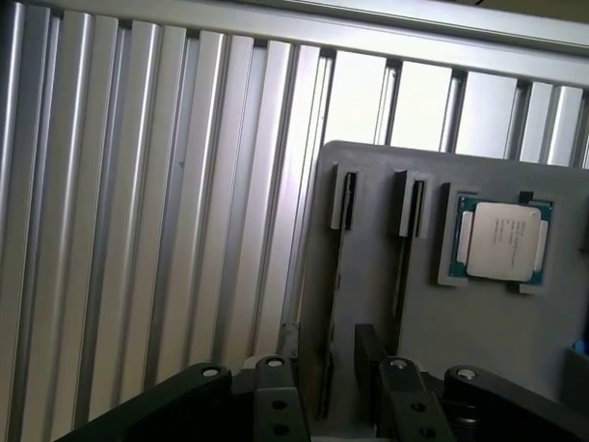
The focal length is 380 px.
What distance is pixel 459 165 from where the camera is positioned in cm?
22.0

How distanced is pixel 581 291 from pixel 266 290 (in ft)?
0.62

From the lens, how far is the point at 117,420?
0.260 feet

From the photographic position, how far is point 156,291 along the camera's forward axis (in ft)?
0.76

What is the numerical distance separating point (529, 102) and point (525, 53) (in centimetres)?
3.1

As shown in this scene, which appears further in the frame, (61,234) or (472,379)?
(61,234)

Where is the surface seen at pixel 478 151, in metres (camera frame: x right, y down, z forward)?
(0.111, -0.041, 0.227)

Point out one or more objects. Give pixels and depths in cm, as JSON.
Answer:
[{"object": "holder tray", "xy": [423, 319], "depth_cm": 22.3}, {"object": "processor", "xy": [500, 239], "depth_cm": 20.8}]

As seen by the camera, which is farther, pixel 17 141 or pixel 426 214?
pixel 17 141

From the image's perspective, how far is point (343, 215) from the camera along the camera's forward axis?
19.5 centimetres

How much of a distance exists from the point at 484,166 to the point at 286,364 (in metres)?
0.17

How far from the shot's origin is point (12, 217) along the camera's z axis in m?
0.23

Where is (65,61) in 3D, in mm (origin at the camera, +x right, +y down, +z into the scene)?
(-136, -95, 225)

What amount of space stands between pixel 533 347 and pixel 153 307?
0.23 m

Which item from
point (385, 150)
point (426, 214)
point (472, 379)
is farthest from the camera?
point (385, 150)

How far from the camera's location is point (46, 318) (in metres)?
0.23

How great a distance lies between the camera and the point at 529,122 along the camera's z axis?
0.744 feet

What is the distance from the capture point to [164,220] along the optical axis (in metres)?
0.23
